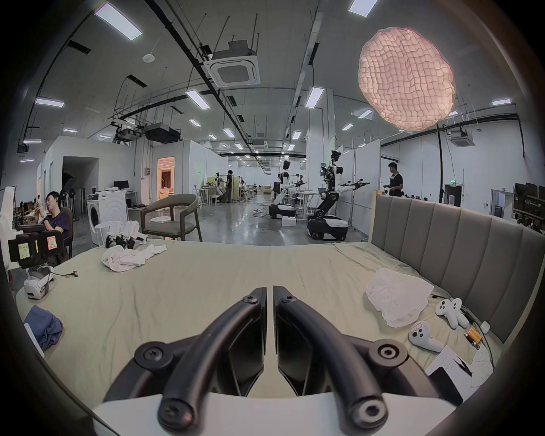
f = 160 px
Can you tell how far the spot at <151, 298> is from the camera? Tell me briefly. The distance from the camera to the spot at <151, 298> is 1.3 feet.
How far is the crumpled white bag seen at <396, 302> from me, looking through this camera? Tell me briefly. The range from the camera to the crumpled white bag seen at <396, 302> is 1.2 feet.
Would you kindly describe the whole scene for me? This is a wide fisheye view of a large indoor workspace with strip lights and exposed ceiling fixtures. A broad surface covered in pale fabric fills the foreground, with a dark gripper reaching over it. Farther back there are chairs, wheeled machines and a few people.
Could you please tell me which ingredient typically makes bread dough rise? Yeast, typically.
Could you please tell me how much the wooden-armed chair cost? Sorry, the photo can't tell me its price.
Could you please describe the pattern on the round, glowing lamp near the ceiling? It has a crinkled, net-like pattern of irregular cells across its surface.
